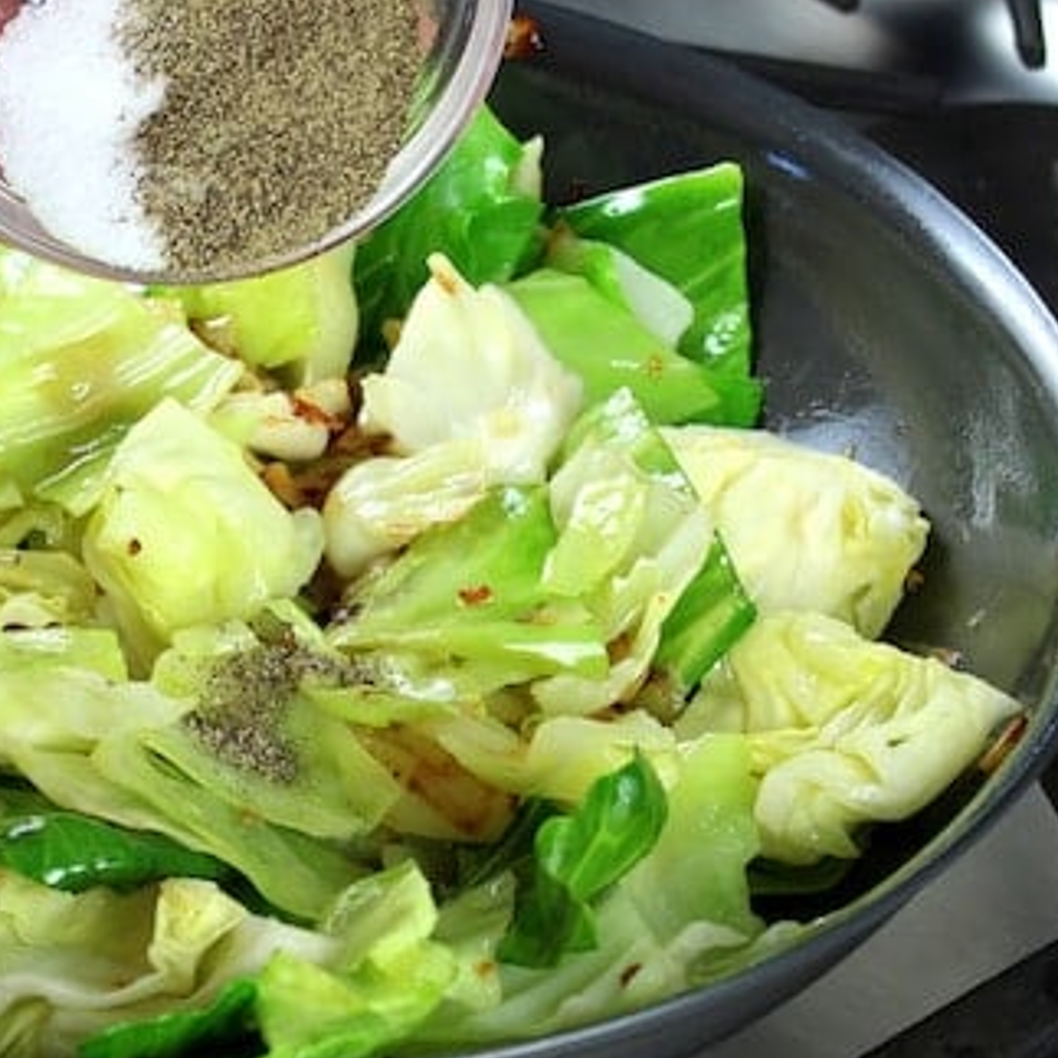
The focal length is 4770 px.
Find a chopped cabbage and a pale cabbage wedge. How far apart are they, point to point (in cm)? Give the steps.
Chopped cabbage: pixel (129, 627), depth ≈ 69.0 cm
Pale cabbage wedge: pixel (843, 732), depth ≈ 65.8 cm
Offset in the image plane ≈ 10.0 cm
Depth offset = 69.0 − 65.8 = 3.2 cm
Distance = √(offset in the image plane² + depth offset²) = √(10.0² + 3.2²) = 10.5 cm
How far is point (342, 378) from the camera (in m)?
0.736
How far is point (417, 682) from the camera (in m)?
0.667
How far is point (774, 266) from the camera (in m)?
0.727
